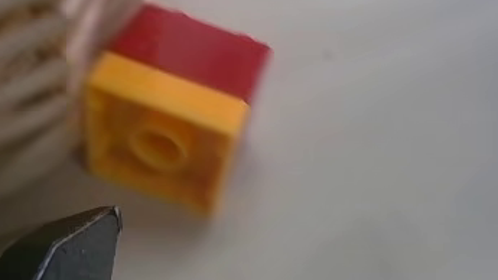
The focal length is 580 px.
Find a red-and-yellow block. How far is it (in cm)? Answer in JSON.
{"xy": [172, 85], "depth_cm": 11.5}
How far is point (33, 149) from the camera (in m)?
0.116
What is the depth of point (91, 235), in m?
0.086
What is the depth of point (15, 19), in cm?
9.1
